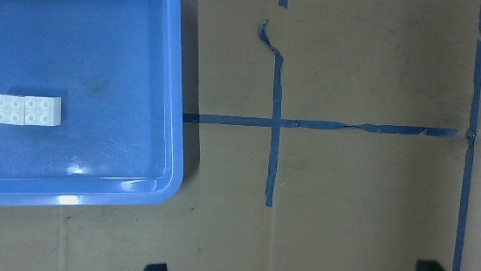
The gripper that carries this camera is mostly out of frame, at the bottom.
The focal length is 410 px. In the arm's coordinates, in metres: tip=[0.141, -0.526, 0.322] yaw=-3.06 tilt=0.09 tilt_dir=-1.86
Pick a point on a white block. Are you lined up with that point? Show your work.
White block: pixel (10, 106)
Spot straight below the gripper: (261, 165)
Gap right in the picture ~ -0.281 m
Gap up in the picture ~ 0.076 m
Picture right, in the arm's axes = (cos(yaw), sin(yaw)) = (cos(-3.06), sin(-3.06)) = (-0.997, -0.082)
Picture up, in the arm's axes = (-sin(yaw), cos(yaw)) = (0.082, -0.997)
Move = gap right * picture right + gap up * picture up = -0.281 * (-0.997, -0.082) + 0.076 * (0.082, -0.997) = (0.286, -0.053) m
New position = tip + move = (0.141, -0.526) + (0.286, -0.053) = (0.427, -0.579) m
Distance to move = sqrt(0.286**2 + (-0.053)**2) = 0.291 m
Lined up (within 0.02 m)? 0.291 >= 0.02, so no
